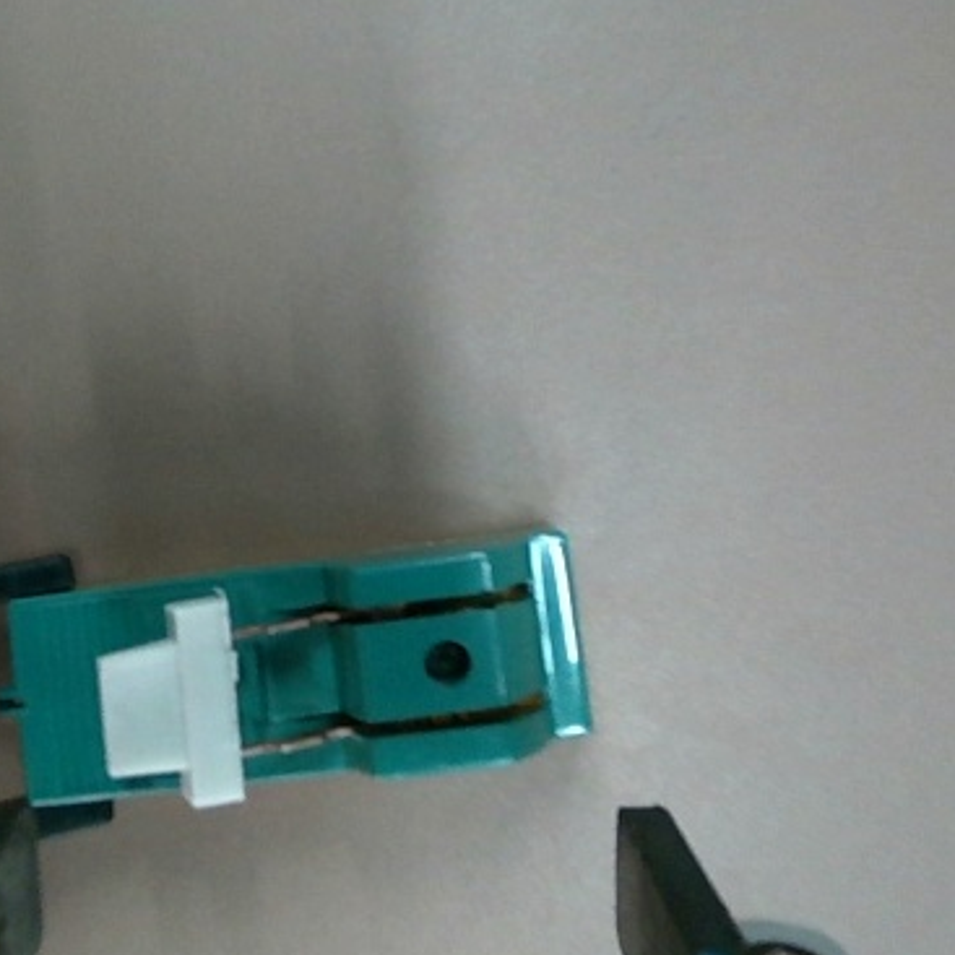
**Question:** Checking alignment with the switch at x=412, y=667: does the arm go left or right? Reply in plain English.
**Answer:** Relative to my fingers, the switch at x=412, y=667 is on my right.

**Question:** From the fingertips, how far forward (along the gripper axis) is the switch at x=412, y=667? Reply in plain English.
**Answer:** Projected onto the approach axis, the distance from the fingertips to the switch at x=412, y=667 comes to 3.0 cm.

